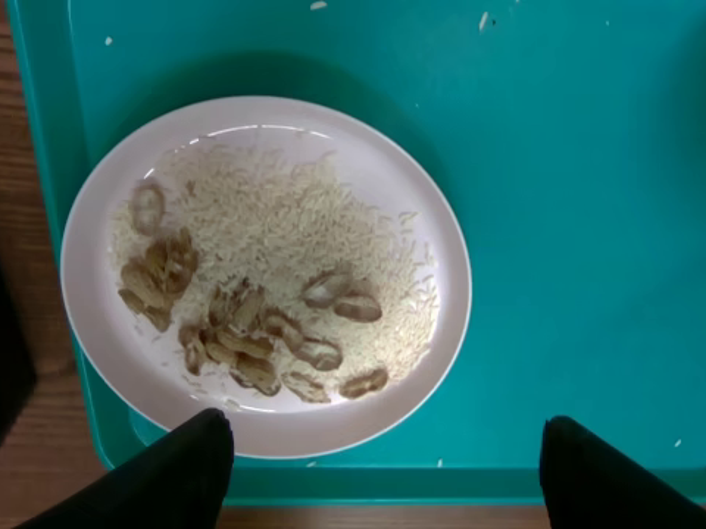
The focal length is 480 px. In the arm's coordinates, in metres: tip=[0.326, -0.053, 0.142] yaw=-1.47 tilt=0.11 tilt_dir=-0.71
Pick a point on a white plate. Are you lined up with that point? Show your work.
White plate: at (293, 428)
Going straight down, the gripper lands at: (362, 227)
Gap right in the image ≈ -0.039 m
Gap up in the image ≈ -0.115 m
Image right, in the arm's axes = (cos(yaw), sin(yaw)) = (cos(-1.47), sin(-1.47)) = (0.101, -0.995)
Image up, in the arm's axes = (-sin(yaw), cos(yaw)) = (0.995, 0.101)
Move = gap right × image right + gap up × image up = -0.039 × (0.101, -0.995) + (-0.115) × (0.995, 0.101) = (-0.118, 0.027) m
Target = tip + move = (0.326, -0.053) + (-0.118, 0.027) = (0.208, -0.026) m
Distance to move = √((-0.118)² + 0.027²) = 0.121 m
Lined up (within 0.02 m)? 0.121 ≥ 0.02, so no
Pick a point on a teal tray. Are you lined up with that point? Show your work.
Teal tray: at (630, 163)
Going straight down, the gripper lands at: (362, 227)
Gap right in the image ≈ 0.130 m
Gap up in the image ≈ 0.029 m
Image right, in the arm's axes = (cos(yaw), sin(yaw)) = (cos(-1.47), sin(-1.47)) = (0.101, -0.995)
Image up, in the arm's axes = (-sin(yaw), cos(yaw)) = (0.995, 0.101)
Move = gap right × image right + gap up × image up = 0.130 × (0.101, -0.995) + 0.029 × (0.995, 0.101) = (0.042, -0.126) m
Target = tip + move = (0.326, -0.053) + (0.042, -0.126) = (0.368, -0.179) m
Distance to move = √(0.042² + (-0.126)²) = 0.133 m
Lined up (within 0.02 m)? 0.133 ≥ 0.02, so no
